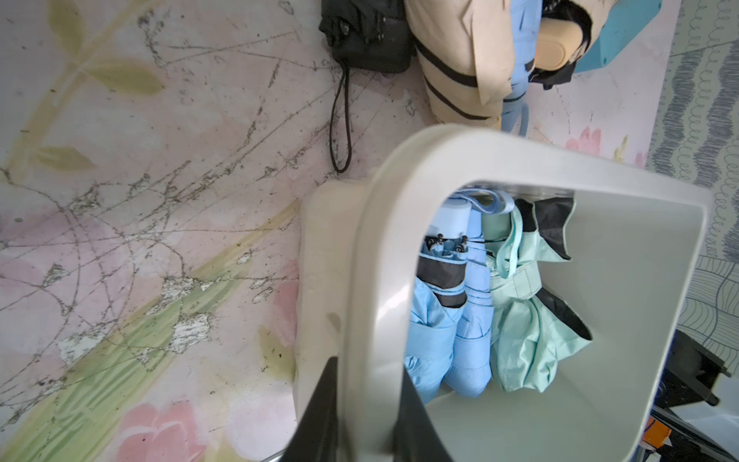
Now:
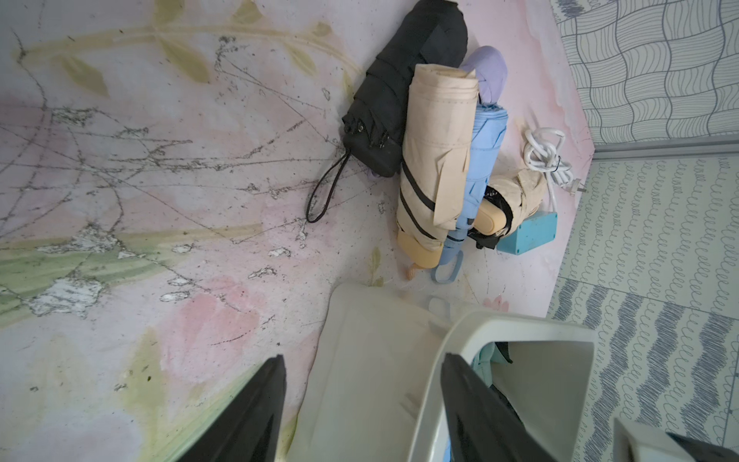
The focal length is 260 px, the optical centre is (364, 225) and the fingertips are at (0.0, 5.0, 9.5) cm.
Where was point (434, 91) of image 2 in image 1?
out of view
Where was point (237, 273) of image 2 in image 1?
[300, 253]
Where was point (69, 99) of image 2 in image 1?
[70, 189]
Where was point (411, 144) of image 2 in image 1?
[418, 11]
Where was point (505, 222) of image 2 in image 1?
[581, 37]
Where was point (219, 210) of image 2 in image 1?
[254, 209]
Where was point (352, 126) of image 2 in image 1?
[335, 32]
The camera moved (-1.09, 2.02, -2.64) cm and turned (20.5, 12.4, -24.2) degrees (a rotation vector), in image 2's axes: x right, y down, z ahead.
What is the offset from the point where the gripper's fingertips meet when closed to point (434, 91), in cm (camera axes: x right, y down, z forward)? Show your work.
Same point in image 1: out of view, so can't triangulate
Depth by eye ≈ 18.0 cm
Right of the camera ≈ 4.9 cm
Down from the camera ≈ -8.7 cm
Offset = (right, down, depth) - fingertips = (4.9, -8.7, 18.0) - (0.0, 5.0, 9.5) = (4.9, -13.7, 8.5) cm
Would the fingertips close on that exact spot? no
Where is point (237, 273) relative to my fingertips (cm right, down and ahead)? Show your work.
Same point in image 1: (300, 253)
Lens distortion: small
Corrected for the turn = (300, 253) rotated by (-20.5, -12.4, 24.2) degrees = (199, 311)
Shift in x = 199 - 237 = -38 px
Pixels from centre = 199 - 364 = -165 px
Depth = (focal length * move right - pixels from centre * move ahead) / shift = (260 * (-1.09) - (-165) * (-2.64)) / (-38) = (-283.4 - 435.6) / (-38) = -719 / (-38) = 18.9 cm
Right of the camera ≈ -9.2 cm
Down from the camera ≈ 3.3 cm
Offset = (right, down, depth) - fingertips = (-9.2, 3.3, 18.9) - (0.0, 5.0, 9.5) = (-9.2, -1.7, 9.4) cm
Would the fingertips close on that exact spot? no
